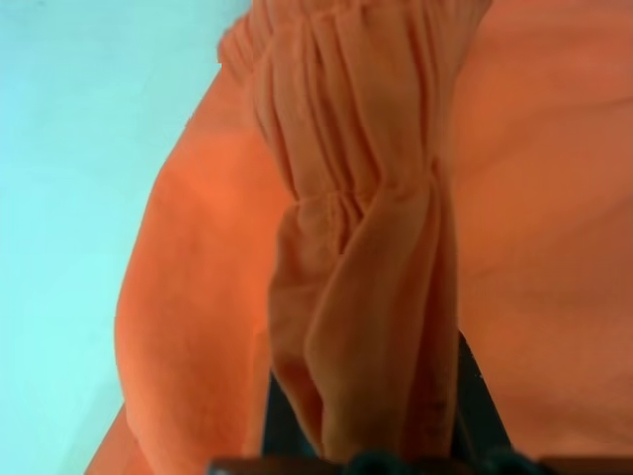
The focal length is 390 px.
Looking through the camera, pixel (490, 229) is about 5.4 inches away.
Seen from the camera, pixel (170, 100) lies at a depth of 8.8 inches.
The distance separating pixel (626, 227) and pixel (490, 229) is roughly 1.8 inches.
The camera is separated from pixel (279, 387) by 3.1 inches.
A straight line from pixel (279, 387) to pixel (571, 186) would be 4.9 inches long.
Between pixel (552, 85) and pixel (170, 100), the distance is 7.5 inches.
